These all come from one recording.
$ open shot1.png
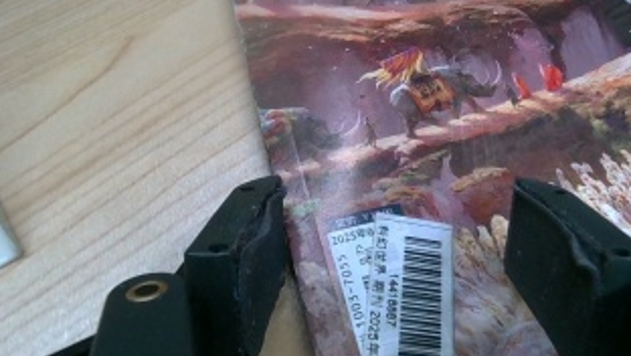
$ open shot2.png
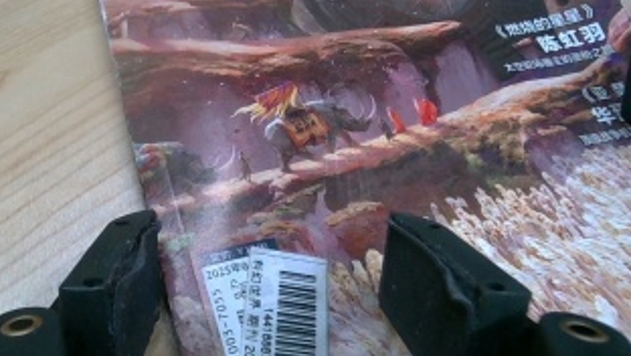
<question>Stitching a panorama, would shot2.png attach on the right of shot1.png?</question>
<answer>yes</answer>
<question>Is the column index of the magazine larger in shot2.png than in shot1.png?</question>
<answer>no</answer>
